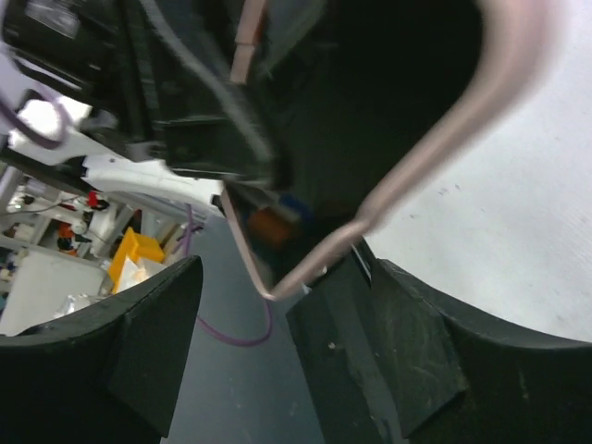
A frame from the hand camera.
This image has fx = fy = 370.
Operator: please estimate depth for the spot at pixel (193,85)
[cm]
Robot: 15.0
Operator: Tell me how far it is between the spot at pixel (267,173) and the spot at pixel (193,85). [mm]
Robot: 61
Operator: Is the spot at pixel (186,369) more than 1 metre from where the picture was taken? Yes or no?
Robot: no
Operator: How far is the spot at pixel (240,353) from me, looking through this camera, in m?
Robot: 0.559
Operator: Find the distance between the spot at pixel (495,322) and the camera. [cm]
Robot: 8.3
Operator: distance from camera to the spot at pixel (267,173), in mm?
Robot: 118
